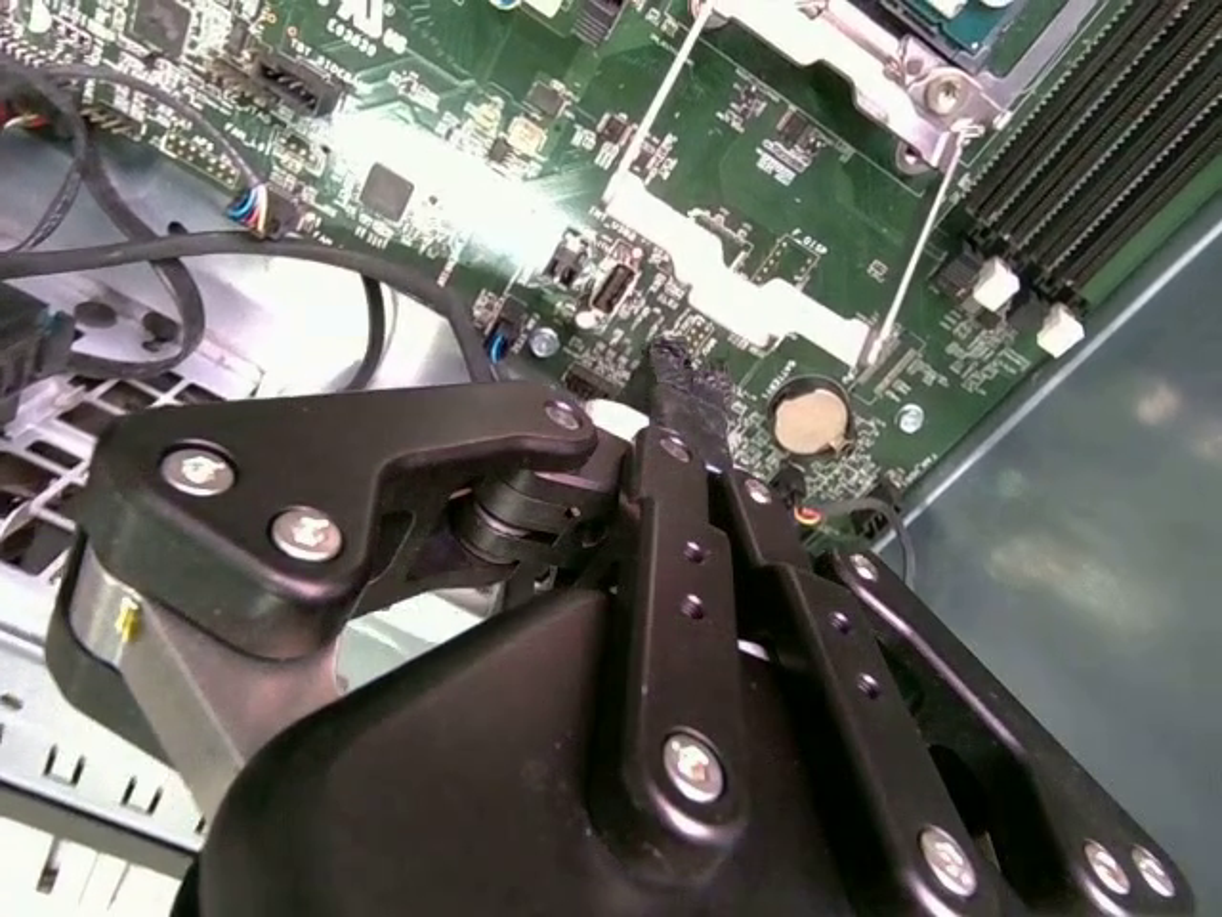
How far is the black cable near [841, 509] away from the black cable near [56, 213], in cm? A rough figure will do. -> 21 cm
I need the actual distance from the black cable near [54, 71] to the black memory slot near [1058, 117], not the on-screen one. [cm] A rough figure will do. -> 23 cm
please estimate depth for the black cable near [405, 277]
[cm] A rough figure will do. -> 19 cm
